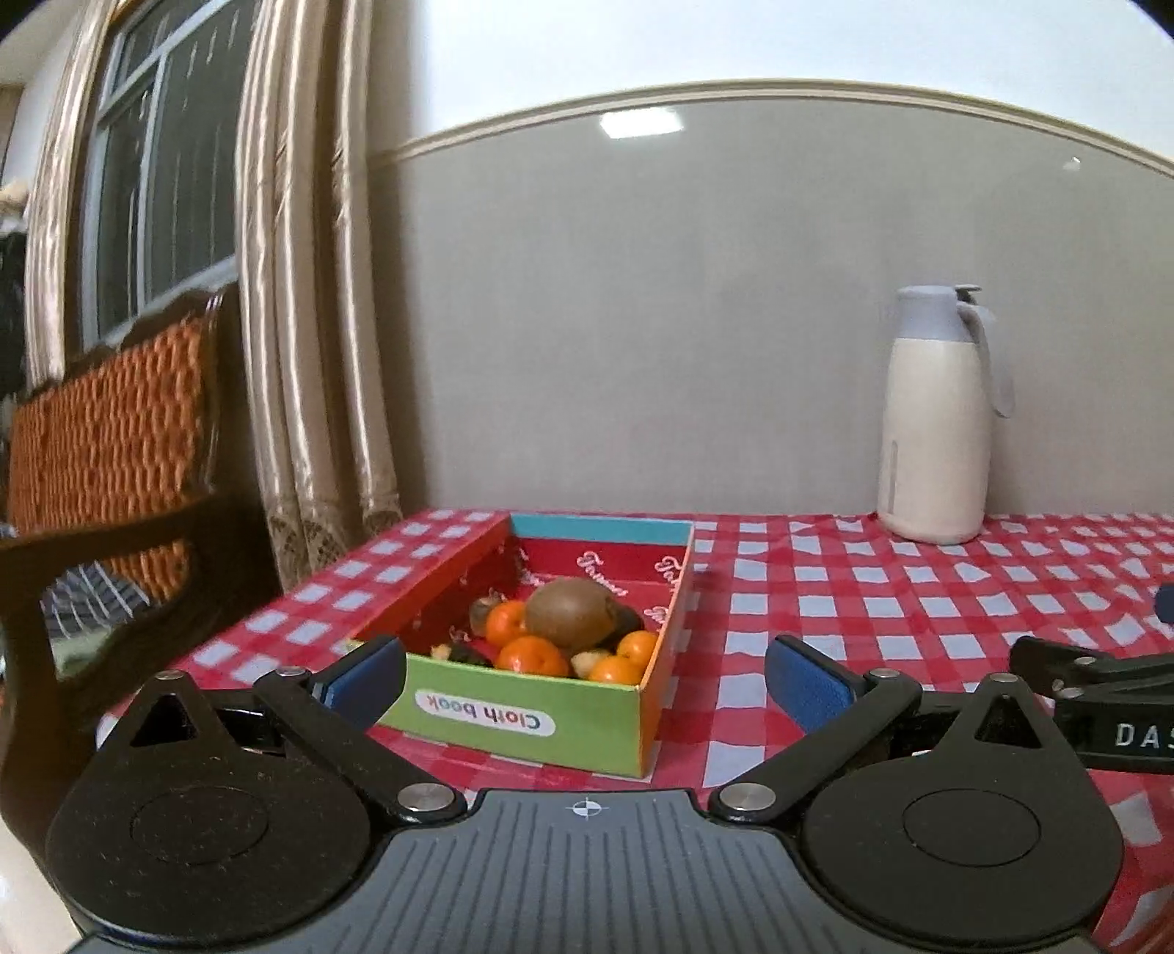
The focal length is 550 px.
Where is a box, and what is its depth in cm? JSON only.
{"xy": [577, 723], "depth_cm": 24.1}
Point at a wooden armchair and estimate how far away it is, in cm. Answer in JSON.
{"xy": [116, 468], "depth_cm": 78.2}
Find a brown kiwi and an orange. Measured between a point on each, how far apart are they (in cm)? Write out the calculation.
Brown kiwi: pixel (572, 610), depth ≈ 31.5 cm
Orange: pixel (527, 654), depth ≈ 29.8 cm
Gap in the image plane ≈ 3.3 cm
Depth gap = 31.5 - 29.8 = 1.7 cm
Total distance = √(gap in the image plane² + depth gap²) = √(3.3² + 1.7²) = 3.7 cm
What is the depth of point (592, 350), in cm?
67.4
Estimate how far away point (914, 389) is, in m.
0.47
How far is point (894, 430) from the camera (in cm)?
49.9
